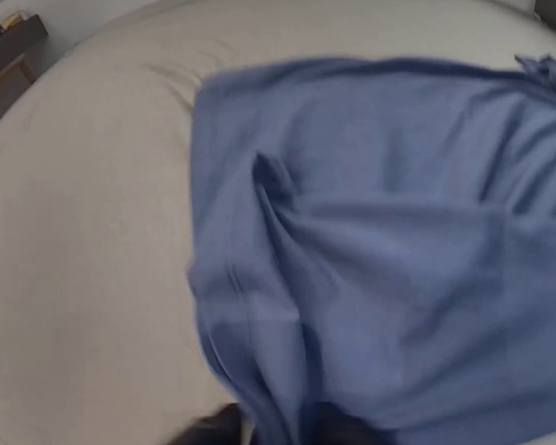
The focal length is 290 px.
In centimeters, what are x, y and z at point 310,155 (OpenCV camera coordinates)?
(2.4, -5.0, 21.3)

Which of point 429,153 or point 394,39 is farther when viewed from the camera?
point 394,39

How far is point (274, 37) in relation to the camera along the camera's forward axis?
0.37 m

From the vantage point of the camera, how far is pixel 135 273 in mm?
170

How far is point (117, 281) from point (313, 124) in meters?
0.19

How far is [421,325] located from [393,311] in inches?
0.70

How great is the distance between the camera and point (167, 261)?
172 millimetres

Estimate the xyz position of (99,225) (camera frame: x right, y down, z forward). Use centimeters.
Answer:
(-13.7, -0.3, 19.7)

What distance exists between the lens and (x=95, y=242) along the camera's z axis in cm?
18.8

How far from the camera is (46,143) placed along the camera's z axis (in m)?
0.32

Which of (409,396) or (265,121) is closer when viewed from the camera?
(409,396)

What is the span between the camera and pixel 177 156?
22.6 cm

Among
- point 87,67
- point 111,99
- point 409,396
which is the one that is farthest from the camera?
point 87,67

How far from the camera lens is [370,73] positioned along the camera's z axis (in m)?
0.26

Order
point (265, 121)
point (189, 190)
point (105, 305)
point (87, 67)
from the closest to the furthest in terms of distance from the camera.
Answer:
point (105, 305), point (189, 190), point (265, 121), point (87, 67)

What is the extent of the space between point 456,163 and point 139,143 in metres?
0.27

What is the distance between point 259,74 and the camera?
267mm

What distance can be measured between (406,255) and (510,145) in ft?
0.56

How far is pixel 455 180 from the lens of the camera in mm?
190

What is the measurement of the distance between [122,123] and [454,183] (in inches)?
12.62

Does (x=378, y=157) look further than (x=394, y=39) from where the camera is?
No

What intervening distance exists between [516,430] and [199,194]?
264 millimetres

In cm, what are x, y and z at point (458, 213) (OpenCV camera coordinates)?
(12.0, -1.1, 17.1)
